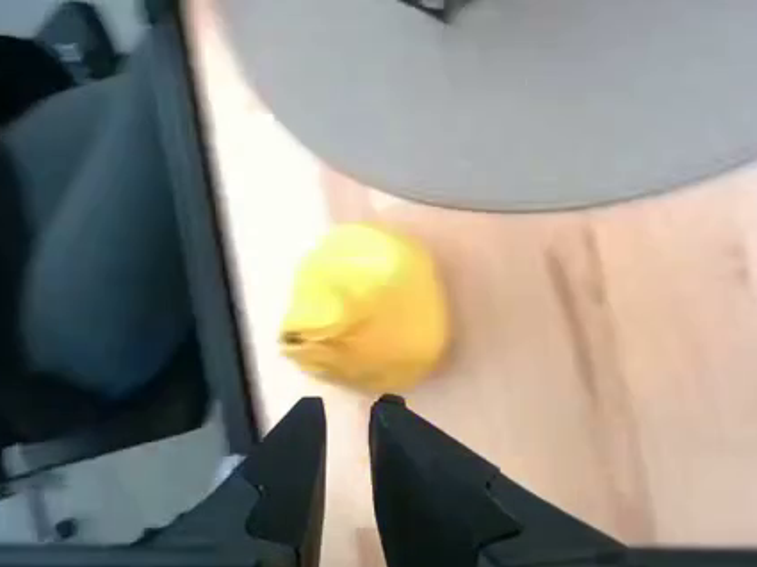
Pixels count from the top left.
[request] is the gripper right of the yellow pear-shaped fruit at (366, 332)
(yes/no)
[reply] no
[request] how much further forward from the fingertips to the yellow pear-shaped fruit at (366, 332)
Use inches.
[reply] 4.3
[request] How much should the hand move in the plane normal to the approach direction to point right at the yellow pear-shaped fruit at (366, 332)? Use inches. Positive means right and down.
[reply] (0.6, 1.1)
